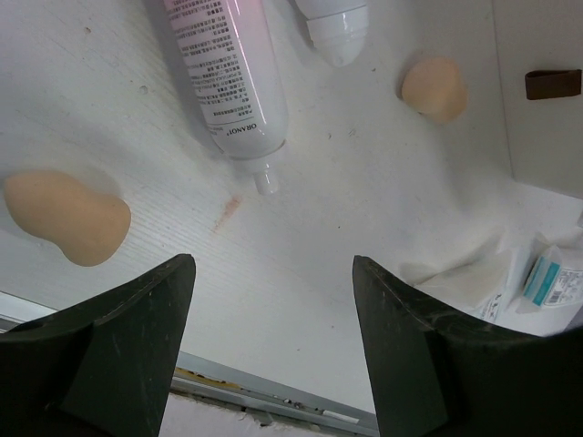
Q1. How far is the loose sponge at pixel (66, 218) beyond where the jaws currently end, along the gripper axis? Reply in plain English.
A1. The along-axis distance from the fingertips to the loose sponge at pixel (66, 218) works out to 2.3 cm.

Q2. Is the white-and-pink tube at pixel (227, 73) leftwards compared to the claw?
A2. Yes

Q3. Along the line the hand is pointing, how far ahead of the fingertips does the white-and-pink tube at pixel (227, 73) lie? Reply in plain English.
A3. The axial distance from the jaws to the white-and-pink tube at pixel (227, 73) is 7.6 cm.

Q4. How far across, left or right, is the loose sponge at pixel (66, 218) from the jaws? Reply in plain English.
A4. In the left-right direction, the loose sponge at pixel (66, 218) is displaced from the claw by 9.6 cm left.

